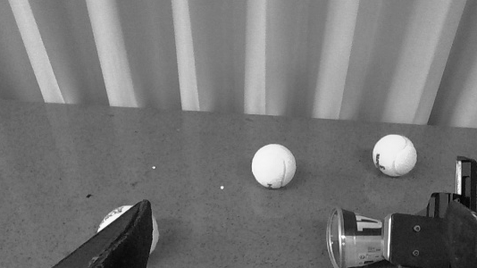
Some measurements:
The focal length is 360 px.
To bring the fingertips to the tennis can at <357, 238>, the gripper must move 0.095 m to the right, 0.214 m down and 0.202 m forward.
